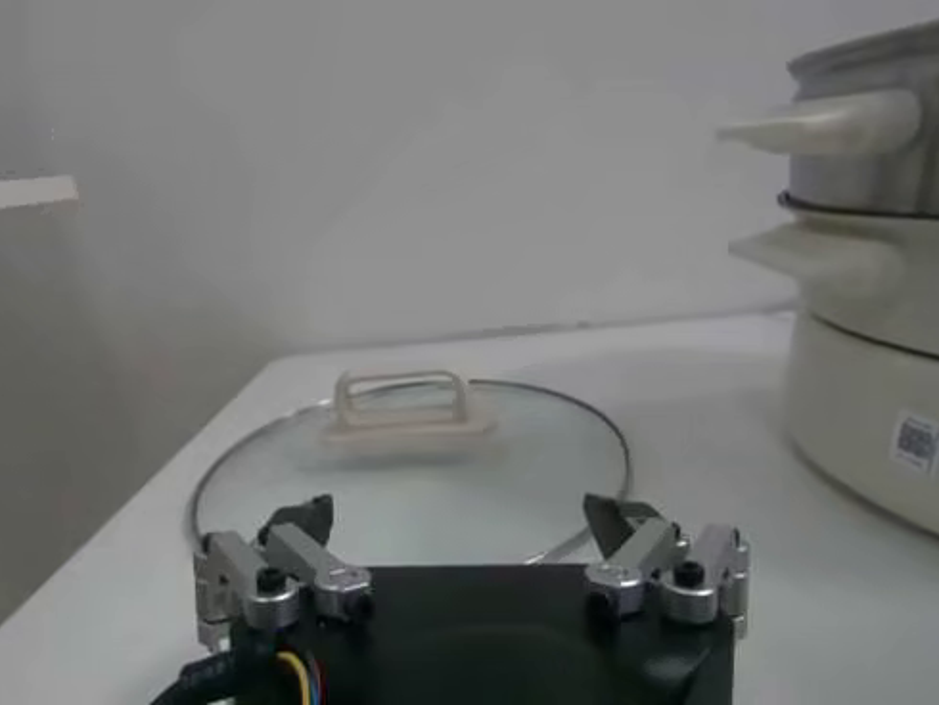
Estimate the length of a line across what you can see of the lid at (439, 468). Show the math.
True size ≈ 29.4 cm
Endpoints: (211, 468), (629, 468)
Size in pixels = 629 - 211 = 418 px
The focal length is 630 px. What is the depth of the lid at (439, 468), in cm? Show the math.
Depth = focal length * true size / size in pixels = 630 * 29.4 / 418 = 44.3 cm
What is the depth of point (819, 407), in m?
0.333
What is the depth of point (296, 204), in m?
0.683
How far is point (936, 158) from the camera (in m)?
0.241
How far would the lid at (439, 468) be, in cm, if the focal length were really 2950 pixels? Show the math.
Depth = focal length * true size / size in pixels = 2950 * 29.4 / 418 = 207.5 cm
